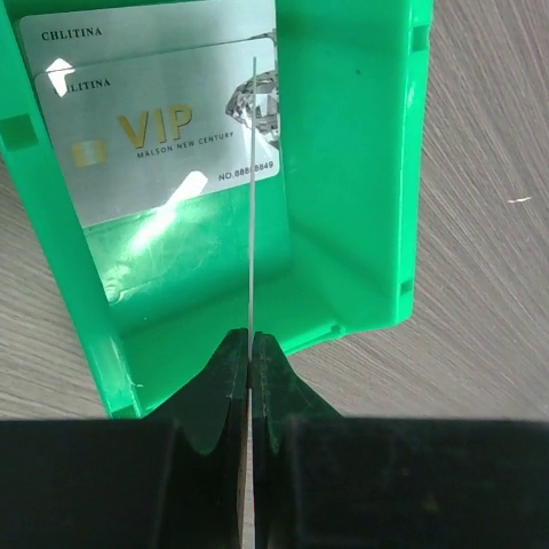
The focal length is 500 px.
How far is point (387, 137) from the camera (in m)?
0.160
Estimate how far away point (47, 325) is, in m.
0.212
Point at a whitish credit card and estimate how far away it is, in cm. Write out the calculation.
Pixel: (146, 119)
Edges: (153, 57), (180, 201)
Size in the image = √((180 − 153)² + (201 − 57)²) = 147 px
Physical size ≈ 5.2 cm
Distance from the camera = focal length × physical size ÷ size in the image = 500 × 5.2 ÷ 147 = 17.7 cm
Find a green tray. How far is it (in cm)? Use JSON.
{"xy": [157, 303], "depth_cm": 23.1}
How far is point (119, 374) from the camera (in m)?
0.146
